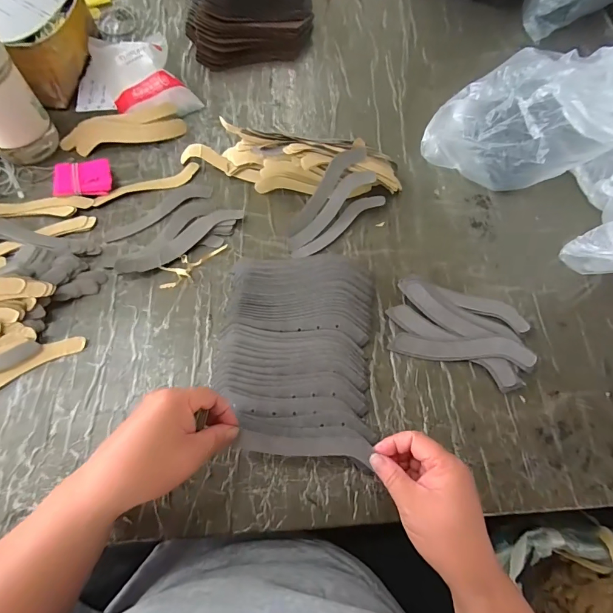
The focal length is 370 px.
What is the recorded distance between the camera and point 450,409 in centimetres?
40.7

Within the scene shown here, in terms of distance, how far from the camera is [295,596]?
0.855 feet

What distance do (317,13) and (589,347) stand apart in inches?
27.40

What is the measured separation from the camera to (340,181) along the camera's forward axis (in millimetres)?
488

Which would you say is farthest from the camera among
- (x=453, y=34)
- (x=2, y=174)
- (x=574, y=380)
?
(x=453, y=34)

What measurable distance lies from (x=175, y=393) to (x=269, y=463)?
13.6 centimetres

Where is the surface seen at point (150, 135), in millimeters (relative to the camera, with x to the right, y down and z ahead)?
(-219, -241, 528)

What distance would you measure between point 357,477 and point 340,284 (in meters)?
0.209

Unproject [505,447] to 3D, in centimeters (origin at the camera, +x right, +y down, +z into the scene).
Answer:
(20.9, 14.7, 39.2)

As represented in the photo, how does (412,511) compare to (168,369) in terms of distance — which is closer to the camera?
(412,511)

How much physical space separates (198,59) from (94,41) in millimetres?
150

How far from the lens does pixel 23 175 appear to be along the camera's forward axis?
1.642ft

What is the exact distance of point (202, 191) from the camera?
50.9 centimetres

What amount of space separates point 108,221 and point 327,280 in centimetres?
29.4

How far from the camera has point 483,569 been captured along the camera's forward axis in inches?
10.79

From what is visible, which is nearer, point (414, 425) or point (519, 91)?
point (414, 425)

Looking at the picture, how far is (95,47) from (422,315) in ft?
2.023

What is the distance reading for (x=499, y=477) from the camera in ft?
1.245

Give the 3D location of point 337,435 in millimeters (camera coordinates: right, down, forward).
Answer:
(31, 131, 380)

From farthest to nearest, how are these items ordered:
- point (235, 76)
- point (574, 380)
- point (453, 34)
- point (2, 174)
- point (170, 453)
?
point (453, 34) > point (235, 76) > point (2, 174) > point (574, 380) > point (170, 453)

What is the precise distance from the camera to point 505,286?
473 millimetres

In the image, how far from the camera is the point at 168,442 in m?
0.285

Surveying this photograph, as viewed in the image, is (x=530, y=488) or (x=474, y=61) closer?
(x=530, y=488)
